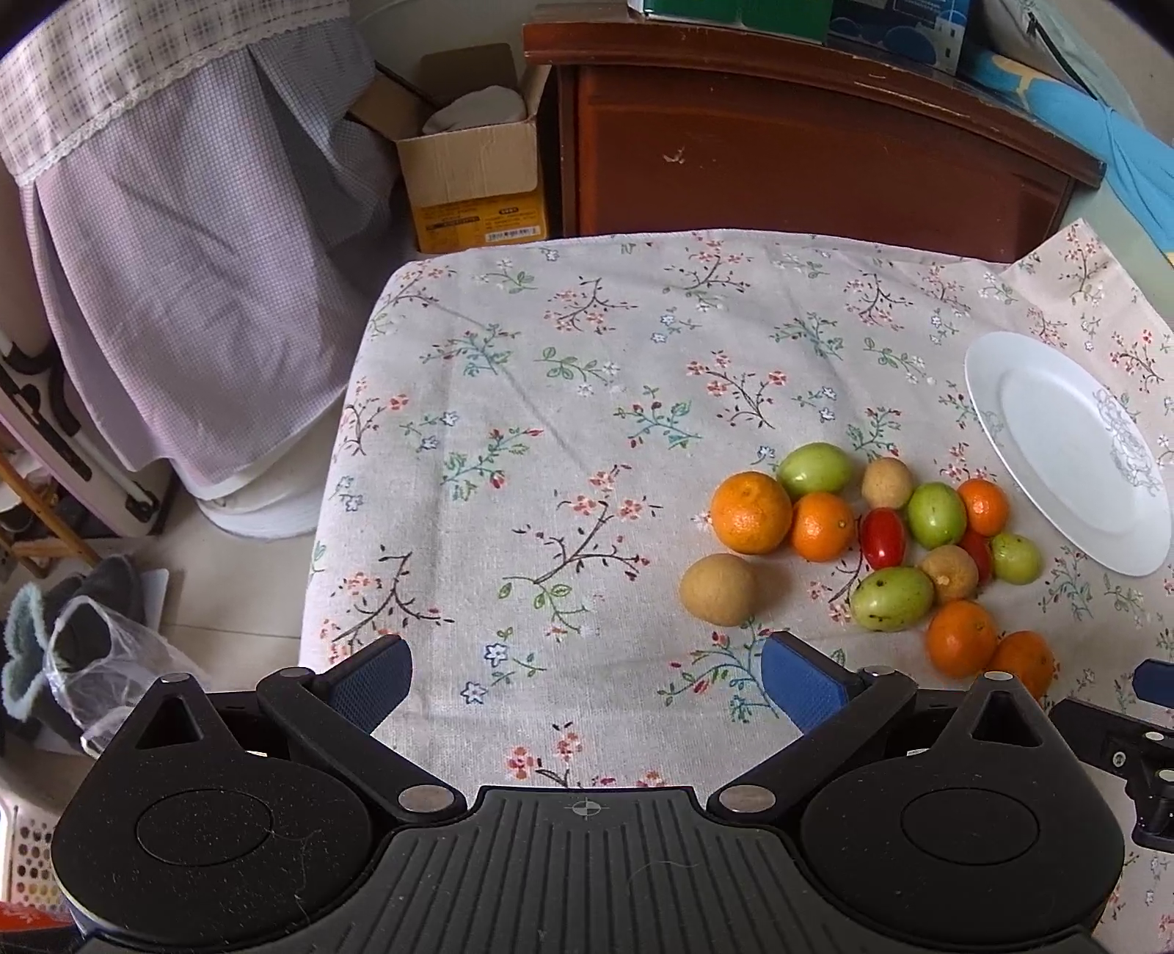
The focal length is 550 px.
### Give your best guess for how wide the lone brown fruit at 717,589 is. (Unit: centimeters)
3.1 cm

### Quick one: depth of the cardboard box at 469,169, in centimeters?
41.6 cm

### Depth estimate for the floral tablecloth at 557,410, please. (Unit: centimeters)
27.5 cm

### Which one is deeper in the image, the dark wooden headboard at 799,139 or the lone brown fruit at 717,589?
The dark wooden headboard

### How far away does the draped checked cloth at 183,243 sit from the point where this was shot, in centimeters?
32.2 cm

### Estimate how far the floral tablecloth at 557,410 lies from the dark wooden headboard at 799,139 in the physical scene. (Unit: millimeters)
262 mm

